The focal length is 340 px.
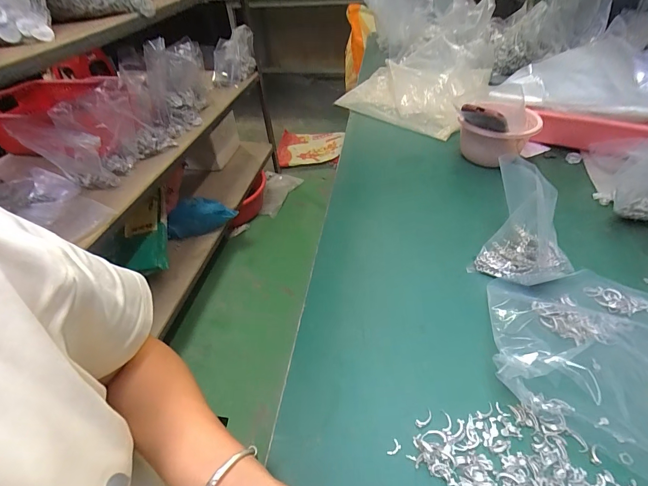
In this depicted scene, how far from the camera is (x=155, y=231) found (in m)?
1.155

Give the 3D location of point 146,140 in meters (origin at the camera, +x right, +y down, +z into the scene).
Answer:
(-0.540, -0.311, 1.023)

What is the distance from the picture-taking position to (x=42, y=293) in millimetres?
193

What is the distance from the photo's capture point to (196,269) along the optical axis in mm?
1217

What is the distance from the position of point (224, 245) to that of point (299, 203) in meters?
0.469

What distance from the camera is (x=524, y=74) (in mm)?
765

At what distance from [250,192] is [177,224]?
414 mm

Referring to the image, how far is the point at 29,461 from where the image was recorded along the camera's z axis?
164 mm

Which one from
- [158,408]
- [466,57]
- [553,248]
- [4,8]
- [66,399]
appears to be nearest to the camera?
[66,399]

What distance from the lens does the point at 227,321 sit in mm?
1325

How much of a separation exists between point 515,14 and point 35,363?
137.8 cm

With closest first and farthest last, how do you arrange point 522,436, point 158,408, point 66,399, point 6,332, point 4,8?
point 6,332 → point 66,399 → point 158,408 → point 522,436 → point 4,8

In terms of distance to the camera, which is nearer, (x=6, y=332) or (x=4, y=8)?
(x=6, y=332)

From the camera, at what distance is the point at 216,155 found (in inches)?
63.36

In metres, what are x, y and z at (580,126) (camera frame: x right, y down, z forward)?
(0.485, -0.221, 0.635)

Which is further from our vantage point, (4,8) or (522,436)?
(4,8)

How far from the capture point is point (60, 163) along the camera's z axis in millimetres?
870

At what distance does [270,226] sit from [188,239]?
1.538 feet

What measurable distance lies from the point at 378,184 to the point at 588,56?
0.569 m

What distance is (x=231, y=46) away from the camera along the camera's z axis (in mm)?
1336

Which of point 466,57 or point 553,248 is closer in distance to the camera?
point 553,248

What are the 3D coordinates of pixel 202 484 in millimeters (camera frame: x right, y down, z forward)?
(-93, 184, 255)

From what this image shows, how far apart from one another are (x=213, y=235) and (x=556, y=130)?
3.620 ft
